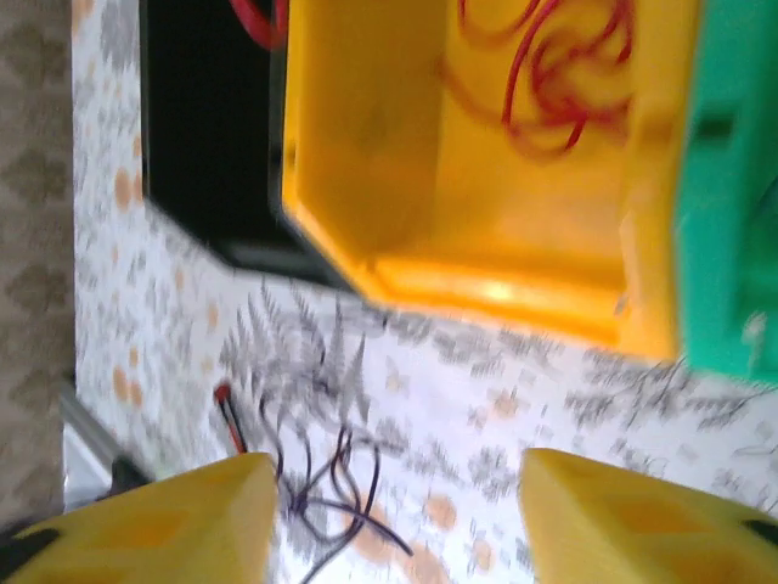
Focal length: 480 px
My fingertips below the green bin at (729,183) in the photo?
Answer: yes
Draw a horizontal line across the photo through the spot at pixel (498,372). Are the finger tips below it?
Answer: yes
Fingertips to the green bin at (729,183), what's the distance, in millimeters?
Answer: 81
